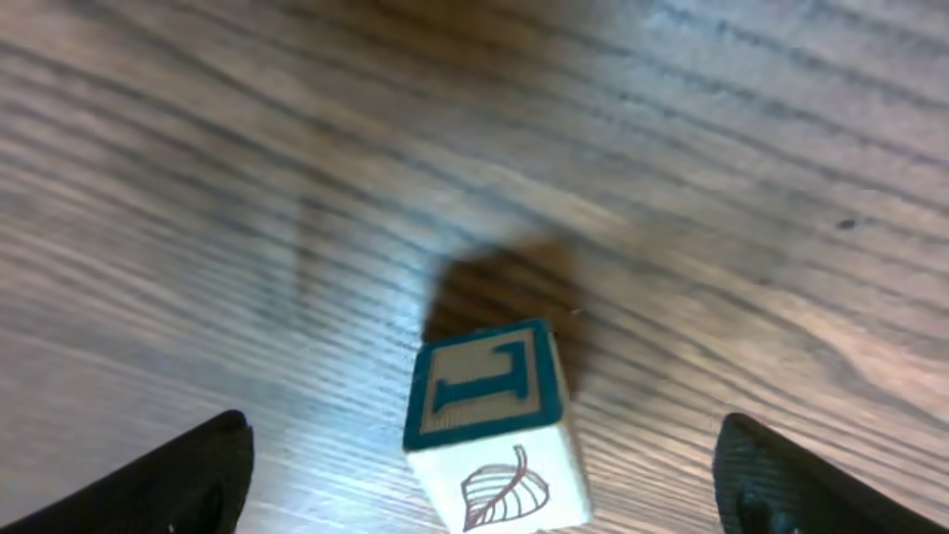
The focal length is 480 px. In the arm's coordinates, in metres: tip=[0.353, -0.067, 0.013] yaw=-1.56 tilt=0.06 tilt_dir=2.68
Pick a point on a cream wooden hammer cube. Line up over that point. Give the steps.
Cream wooden hammer cube: at (490, 445)
Going straight down, the gripper lands at: (471, 438)
Error right in the picture ≈ 0.004 m
Error up in the picture ≈ 0.008 m
Picture right, in the arm's axes = (cos(yaw), sin(yaw)) = (cos(-1.56), sin(-1.56)) = (0.011, -1.000)
Picture up, in the arm's axes = (-sin(yaw), cos(yaw)) = (1.000, 0.011)
Move = error right × picture right + error up × picture up = 0.004 × (0.011, -1.000) + 0.008 × (1.000, 0.011) = (0.008, -0.004) m
Target = tip + move = (0.353, -0.067) + (0.008, -0.004) = (0.361, -0.071) m
Distance to move = √(0.008² + (-0.004)²) = 0.009 m
Lined up before moving (within 0.02 m)? 0.009 < 0.02, so yes
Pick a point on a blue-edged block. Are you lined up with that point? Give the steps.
Blue-edged block: at (490, 392)
Going straight down, the gripper lands at: (471, 438)
Error right in the picture ≈ 0.004 m
Error up in the picture ≈ 0.010 m
Picture right, in the arm's axes = (cos(yaw), sin(yaw)) = (cos(-1.56), sin(-1.56)) = (0.011, -1.000)
Picture up, in the arm's axes = (-sin(yaw), cos(yaw)) = (1.000, 0.011)
Move = error right × picture right + error up × picture up = 0.004 × (0.011, -1.000) + 0.010 × (1.000, 0.011) = (0.010, -0.004) m
Target = tip + move = (0.353, -0.067) + (0.010, -0.004) = (0.363, -0.071) m
Distance to move = √(0.010² + (-0.004)²) = 0.011 m
Lined up (within 0.02 m)? 0.011 < 0.02, so yes
